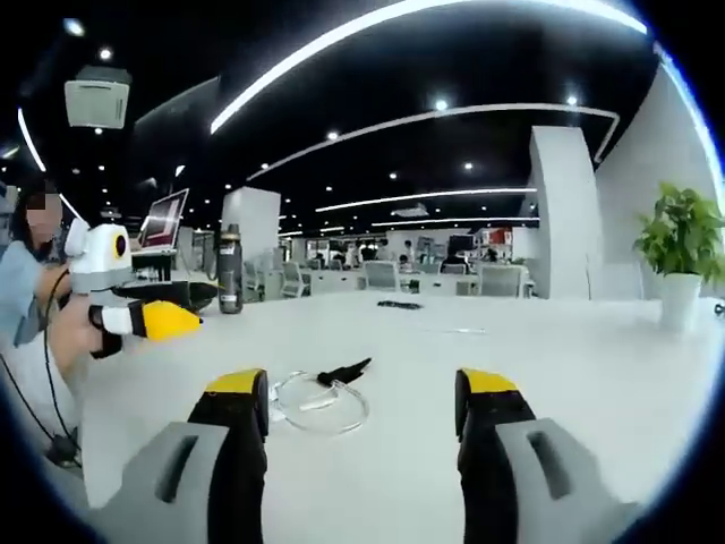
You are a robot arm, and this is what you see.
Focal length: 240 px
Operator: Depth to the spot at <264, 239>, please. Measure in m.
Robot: 4.569
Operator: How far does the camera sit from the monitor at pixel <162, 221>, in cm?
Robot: 72.2
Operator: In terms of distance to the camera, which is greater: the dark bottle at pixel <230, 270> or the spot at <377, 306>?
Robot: spot at <377, 306>
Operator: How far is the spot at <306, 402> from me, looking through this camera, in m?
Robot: 0.207
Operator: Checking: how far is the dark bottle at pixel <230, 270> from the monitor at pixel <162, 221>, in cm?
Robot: 52.7
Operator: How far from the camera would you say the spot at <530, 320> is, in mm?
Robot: 518
